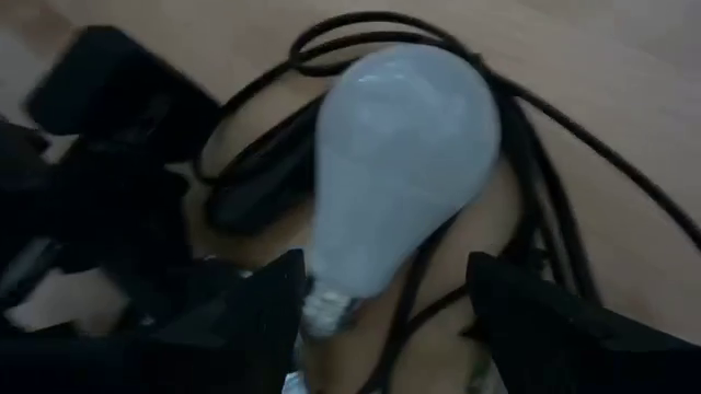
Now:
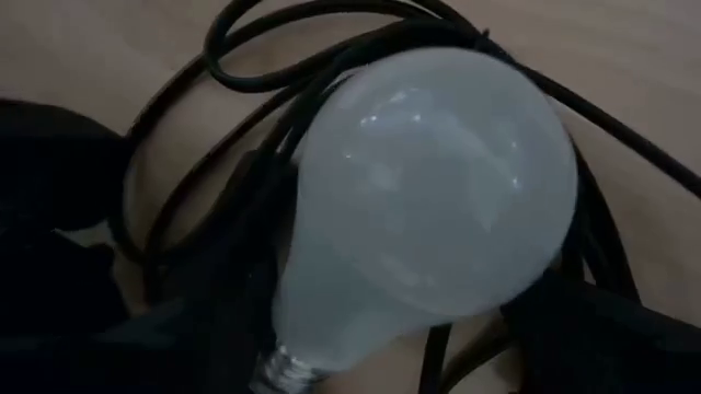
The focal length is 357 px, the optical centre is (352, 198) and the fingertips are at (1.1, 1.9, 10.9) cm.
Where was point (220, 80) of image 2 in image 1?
[297, 68]
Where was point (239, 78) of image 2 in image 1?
[308, 66]
